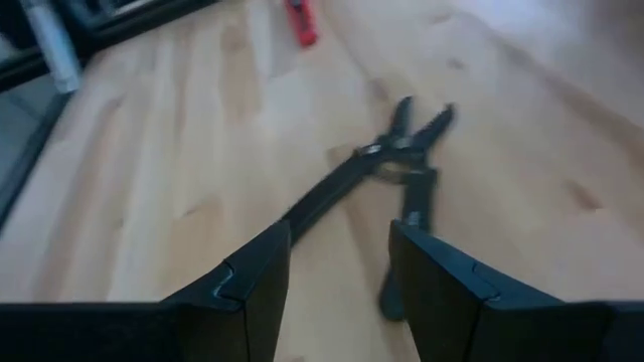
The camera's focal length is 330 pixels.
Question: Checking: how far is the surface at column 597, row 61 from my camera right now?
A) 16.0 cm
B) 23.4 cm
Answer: B

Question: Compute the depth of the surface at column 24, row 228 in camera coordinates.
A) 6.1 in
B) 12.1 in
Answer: B

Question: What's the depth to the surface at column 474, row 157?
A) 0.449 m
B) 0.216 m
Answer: B

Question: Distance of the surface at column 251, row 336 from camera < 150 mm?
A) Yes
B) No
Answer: A

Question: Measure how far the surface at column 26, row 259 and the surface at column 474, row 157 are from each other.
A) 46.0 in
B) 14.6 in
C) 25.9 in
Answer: B

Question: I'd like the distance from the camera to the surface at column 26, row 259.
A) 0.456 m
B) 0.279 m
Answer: B

